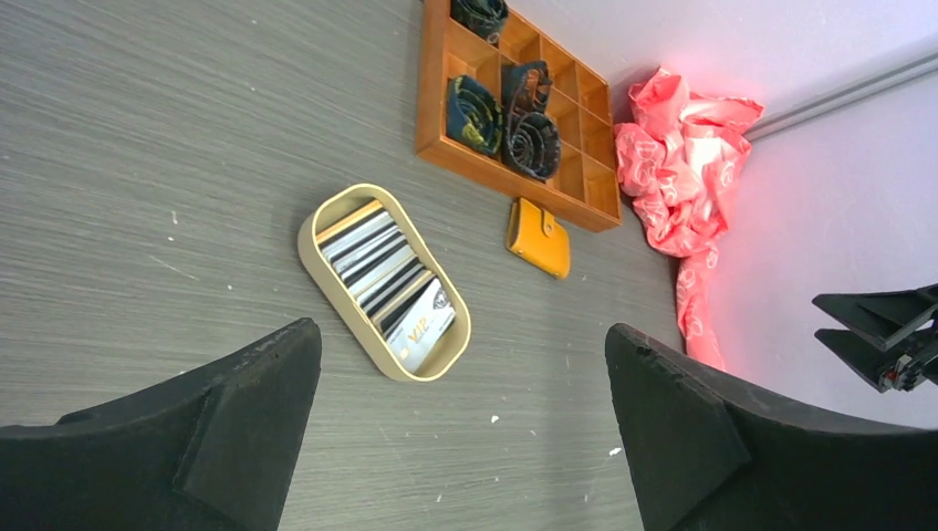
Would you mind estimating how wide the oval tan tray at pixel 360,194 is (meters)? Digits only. 0.107
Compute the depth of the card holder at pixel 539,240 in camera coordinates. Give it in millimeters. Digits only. 628
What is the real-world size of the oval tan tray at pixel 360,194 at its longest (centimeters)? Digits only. 19.1
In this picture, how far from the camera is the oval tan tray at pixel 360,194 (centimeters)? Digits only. 44.1
